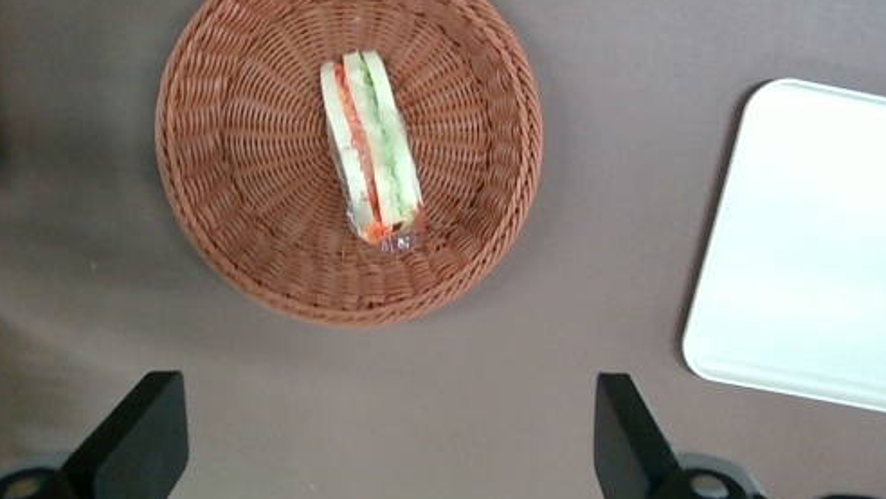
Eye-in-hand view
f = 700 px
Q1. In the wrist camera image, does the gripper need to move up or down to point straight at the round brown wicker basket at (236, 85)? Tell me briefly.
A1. Nudge it up.

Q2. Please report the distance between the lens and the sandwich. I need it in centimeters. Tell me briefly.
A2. Its depth is about 49.3 cm.

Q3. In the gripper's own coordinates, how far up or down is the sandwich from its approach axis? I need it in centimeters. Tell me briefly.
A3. Just 0.2 cm up.

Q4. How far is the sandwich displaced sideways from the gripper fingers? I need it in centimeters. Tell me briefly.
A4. Something like 4.1 cm to the left.

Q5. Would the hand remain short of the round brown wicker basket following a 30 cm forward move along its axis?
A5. yes

